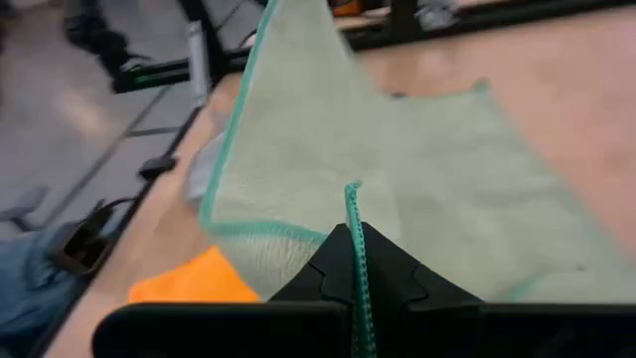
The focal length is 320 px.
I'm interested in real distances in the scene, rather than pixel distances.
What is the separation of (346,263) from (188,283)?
271mm

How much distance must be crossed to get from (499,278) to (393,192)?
12.3cm

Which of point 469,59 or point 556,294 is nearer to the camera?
point 556,294

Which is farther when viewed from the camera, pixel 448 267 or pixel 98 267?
pixel 98 267

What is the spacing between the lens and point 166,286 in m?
0.304

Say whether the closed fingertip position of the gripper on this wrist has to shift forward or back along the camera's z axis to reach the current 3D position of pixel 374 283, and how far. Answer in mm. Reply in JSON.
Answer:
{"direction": "back", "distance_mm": 33}

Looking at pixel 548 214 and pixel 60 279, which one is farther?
pixel 60 279

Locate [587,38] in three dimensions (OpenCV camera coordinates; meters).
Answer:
(0.370, -0.196, 0.439)

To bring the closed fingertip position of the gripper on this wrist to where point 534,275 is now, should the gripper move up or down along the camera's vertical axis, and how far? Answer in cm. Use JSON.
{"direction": "down", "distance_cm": 5.5}

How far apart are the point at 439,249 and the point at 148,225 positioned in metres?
0.335

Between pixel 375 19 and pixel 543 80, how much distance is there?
318 millimetres

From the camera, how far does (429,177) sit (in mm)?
337

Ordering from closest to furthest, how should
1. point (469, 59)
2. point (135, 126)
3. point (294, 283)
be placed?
point (294, 283)
point (469, 59)
point (135, 126)

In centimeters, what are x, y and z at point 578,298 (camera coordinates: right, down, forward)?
(18.5, 8.4, 22.7)

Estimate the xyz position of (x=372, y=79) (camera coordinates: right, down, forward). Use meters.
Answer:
(0.083, -0.158, 0.503)

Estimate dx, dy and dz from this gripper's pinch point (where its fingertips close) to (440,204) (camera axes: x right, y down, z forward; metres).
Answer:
(0.107, 0.005, 0.202)

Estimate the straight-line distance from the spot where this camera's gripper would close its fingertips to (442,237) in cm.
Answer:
20.4

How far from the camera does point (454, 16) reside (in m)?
0.533

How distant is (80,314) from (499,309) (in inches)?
16.14

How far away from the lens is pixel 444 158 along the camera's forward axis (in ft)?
1.153

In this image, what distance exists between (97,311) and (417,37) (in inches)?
23.30

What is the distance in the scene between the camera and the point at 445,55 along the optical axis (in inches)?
19.60

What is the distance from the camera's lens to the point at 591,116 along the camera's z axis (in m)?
0.342

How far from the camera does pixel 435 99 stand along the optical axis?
0.426m

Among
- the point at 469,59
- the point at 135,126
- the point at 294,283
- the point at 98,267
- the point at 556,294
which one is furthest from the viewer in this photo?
the point at 135,126

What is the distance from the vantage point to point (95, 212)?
14.73 inches

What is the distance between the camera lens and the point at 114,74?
692 mm
